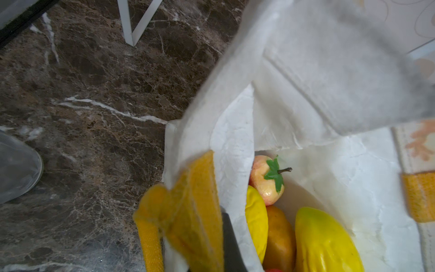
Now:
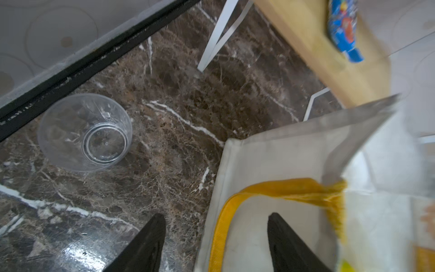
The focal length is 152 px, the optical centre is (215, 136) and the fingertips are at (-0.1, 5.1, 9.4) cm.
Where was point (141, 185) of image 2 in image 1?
[74, 211]
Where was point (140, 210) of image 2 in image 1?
[79, 241]
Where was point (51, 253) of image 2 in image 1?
out of view
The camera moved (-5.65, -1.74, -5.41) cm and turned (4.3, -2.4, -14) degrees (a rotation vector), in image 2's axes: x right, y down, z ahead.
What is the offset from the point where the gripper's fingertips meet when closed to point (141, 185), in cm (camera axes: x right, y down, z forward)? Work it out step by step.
Match in image 1: (74, 211)
Lens distortion: small
Corrected for the turn = (74, 211) rotated by (-4.3, 2.4, 14) degrees = (66, 186)
Disparity in x = 66 − 141 = -75 px
Pixels from centre = 66 − 215 = -149 px
Depth = (focal length × move right − pixels from centre × move ahead) ÷ disparity = (152 × (-5.65) − (-149) × (-5.41)) ÷ (-75) = (-858.8 − 806.09) ÷ (-75) = -1664.89 ÷ (-75) = 22.2 cm
Right of the camera ≈ -10.8 cm
Down from the camera ≈ 6.7 cm
Offset = (right, down, depth) − fingertips = (-10.8, 6.7, 22.2) − (-0.1, 5.1, 9.4) = (-10.7, 1.6, 12.8) cm
If I closed now, would that point be between the fingertips? no
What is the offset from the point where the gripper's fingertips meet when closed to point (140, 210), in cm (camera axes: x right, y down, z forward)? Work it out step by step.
Match in image 1: (79, 241)
Lens distortion: small
Corrected for the turn = (79, 241) rotated by (-4.3, 2.4, 14) degrees = (62, 218)
Disparity in x = 62 − 140 = -78 px
Pixels from centre = 62 − 215 = -153 px
Depth = (focal length × move right − pixels from centre × move ahead) ÷ disparity = (152 × (-5.65) − (-153) × (-5.41)) ÷ (-78) = (-858.8 − 827.73) ÷ (-78) = -1686.53 ÷ (-78) = 21.6 cm
Right of the camera ≈ -10.7 cm
Down from the camera ≈ 9.8 cm
Offset = (right, down, depth) − fingertips = (-10.7, 9.8, 21.6) − (-0.1, 5.1, 9.4) = (-10.6, 4.7, 12.2) cm
If I closed now, would that point be between the fingertips? no
